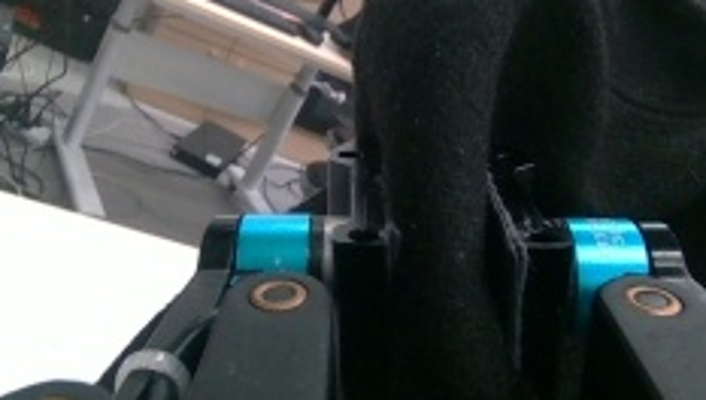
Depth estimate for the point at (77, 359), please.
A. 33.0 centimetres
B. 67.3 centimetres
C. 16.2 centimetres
A
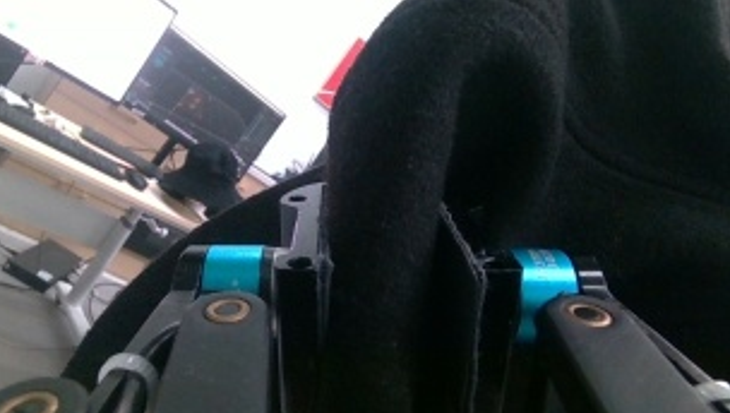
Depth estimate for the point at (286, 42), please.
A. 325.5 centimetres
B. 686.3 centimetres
A
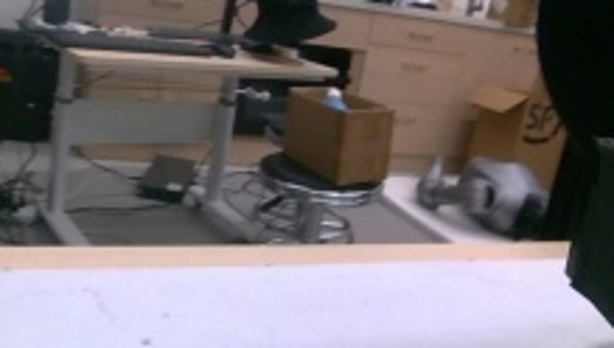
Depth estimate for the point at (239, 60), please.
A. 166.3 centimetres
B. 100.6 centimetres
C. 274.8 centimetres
A
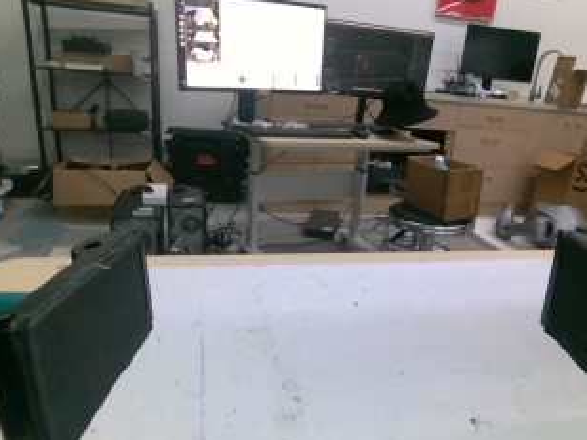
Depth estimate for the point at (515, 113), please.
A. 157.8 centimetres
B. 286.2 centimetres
B
